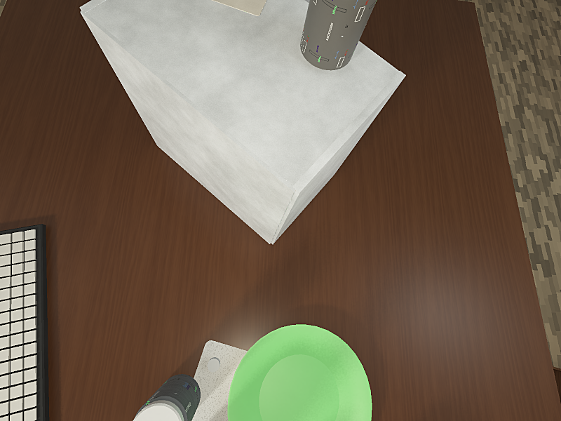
Prompt: Compute the depth of the point at (x=272, y=241) in camera coordinates. Roughly is fine. Spell it out.
Response: fifty-six centimetres

Prompt: Compute the depth of the cap at (x=214, y=364) in camera coordinates. Roughly is fine. Spell it out.
Response: forty-nine centimetres

Prompt: Compute the depth of the point at (x=557, y=208) in camera coordinates. Roughly is fine. Spell it out.
Response: one hundred forty-one centimetres

Prompt: Compute the depth of the point at (x=503, y=126) in camera coordinates. Roughly is fine. Spell it out.
Response: one hundred fifty-two centimetres

